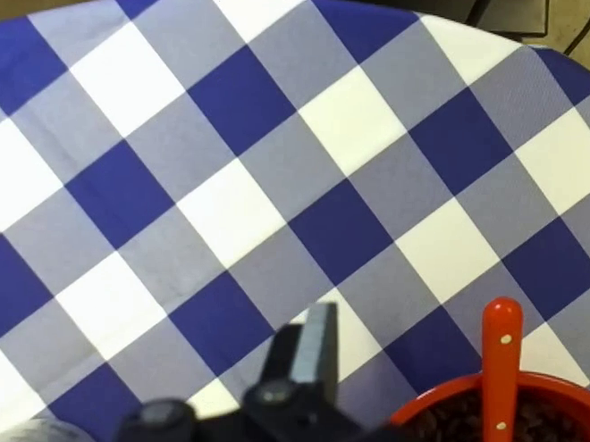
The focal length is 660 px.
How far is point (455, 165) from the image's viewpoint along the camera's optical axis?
1.156 feet

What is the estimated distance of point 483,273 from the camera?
353mm

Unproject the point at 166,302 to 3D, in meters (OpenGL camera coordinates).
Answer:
(-0.068, -0.044, -0.367)

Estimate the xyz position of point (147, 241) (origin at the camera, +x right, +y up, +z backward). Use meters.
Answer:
(-0.077, -0.011, -0.367)

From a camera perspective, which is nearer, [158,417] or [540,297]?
[158,417]

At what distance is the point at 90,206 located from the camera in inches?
14.51

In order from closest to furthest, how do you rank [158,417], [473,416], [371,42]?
[158,417]
[473,416]
[371,42]

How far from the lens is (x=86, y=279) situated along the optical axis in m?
0.370

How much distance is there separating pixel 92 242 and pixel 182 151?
0.225 feet

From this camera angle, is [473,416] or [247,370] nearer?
[473,416]

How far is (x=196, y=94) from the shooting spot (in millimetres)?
362

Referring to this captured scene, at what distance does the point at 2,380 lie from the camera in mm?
376

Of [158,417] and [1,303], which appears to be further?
[1,303]

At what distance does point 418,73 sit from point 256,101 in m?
0.088

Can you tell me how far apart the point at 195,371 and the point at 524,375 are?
0.177m

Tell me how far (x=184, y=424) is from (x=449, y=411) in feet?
0.821

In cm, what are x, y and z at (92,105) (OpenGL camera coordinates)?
(-10.4, 6.0, -36.7)

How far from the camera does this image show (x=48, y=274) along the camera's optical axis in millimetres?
372

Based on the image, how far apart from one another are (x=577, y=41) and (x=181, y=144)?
0.941 m

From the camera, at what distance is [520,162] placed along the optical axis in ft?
1.146

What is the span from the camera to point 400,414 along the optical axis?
0.303 m

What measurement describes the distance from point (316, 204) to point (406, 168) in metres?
0.053

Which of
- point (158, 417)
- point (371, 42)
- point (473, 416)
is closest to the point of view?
point (158, 417)
